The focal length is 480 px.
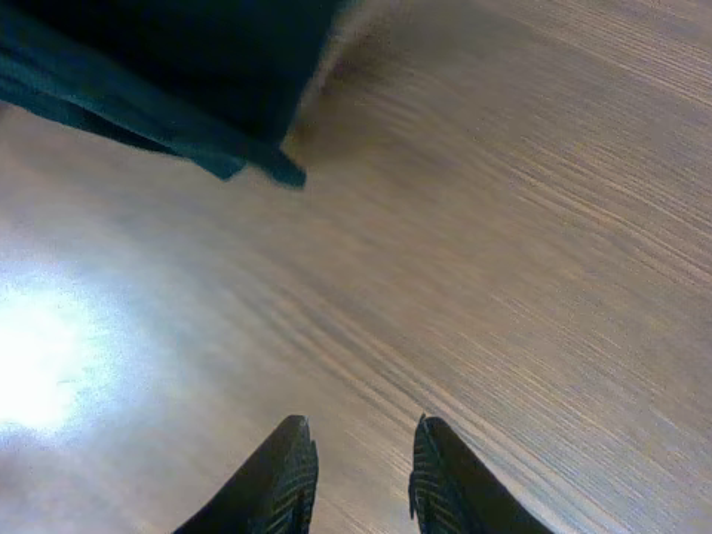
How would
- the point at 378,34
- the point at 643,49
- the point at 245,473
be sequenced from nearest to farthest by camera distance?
1. the point at 245,473
2. the point at 643,49
3. the point at 378,34

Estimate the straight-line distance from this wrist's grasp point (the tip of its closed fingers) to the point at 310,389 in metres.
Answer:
0.240

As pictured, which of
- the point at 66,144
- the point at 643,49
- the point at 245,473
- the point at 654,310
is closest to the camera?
the point at 245,473

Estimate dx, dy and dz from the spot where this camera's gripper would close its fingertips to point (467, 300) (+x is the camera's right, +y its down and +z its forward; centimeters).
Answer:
(7.2, -1.3, 21.8)

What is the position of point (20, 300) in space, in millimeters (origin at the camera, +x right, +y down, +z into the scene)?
(-273, 27, 391)

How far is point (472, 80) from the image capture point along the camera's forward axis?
332 millimetres

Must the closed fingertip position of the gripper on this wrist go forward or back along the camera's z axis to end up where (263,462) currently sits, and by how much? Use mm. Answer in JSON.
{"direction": "back", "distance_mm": 22}

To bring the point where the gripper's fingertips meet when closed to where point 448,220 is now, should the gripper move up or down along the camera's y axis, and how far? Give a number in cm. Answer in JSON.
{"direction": "up", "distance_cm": 6.6}

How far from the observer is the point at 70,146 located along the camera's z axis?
0.399m

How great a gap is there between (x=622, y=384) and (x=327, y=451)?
190mm

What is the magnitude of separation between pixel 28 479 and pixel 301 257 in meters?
0.273

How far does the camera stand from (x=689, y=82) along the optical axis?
11.85 inches

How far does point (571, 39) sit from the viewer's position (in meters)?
0.321

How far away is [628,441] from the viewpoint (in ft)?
0.926

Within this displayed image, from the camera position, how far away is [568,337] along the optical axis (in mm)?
297

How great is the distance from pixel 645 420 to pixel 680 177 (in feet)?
0.494

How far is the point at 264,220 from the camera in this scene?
1.156 feet

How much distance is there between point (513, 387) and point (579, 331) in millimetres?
53

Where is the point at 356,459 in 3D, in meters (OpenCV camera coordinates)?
(0.001, 0.126, 0.316)

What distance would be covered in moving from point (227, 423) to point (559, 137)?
11.75 inches

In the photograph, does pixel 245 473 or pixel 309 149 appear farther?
pixel 309 149

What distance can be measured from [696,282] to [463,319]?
0.140 meters

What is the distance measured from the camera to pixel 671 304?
0.941 feet

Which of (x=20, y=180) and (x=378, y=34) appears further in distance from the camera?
(x=20, y=180)

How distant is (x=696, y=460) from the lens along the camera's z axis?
0.896ft

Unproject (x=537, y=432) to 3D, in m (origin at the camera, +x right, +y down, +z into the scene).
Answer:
(0.112, 0.102, 0.294)

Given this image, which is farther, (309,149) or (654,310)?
(309,149)
